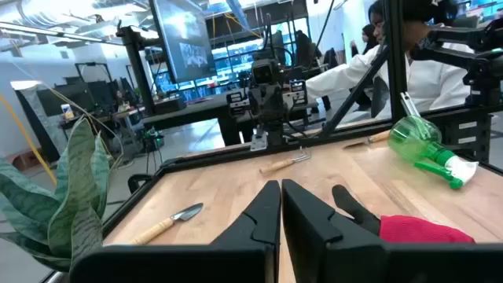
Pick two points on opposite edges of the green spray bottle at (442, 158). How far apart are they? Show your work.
Physical size ≈ 17.2 cm
Edge pixels: (395, 124), (470, 178)
Size in pixels = √((470 − 395)² + (178 − 124)²) = 92 px
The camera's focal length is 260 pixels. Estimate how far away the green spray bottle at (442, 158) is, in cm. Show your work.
Distance = focal length × physical size ÷ size in pixels = 260 × 17.2 ÷ 92 = 48.6 cm
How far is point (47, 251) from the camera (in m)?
0.250
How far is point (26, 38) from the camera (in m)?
4.425
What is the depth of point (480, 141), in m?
0.705
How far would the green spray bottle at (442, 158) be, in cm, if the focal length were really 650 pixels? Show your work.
Distance = focal length × physical size ÷ size in pixels = 650 × 17.2 ÷ 92 = 121.5 cm
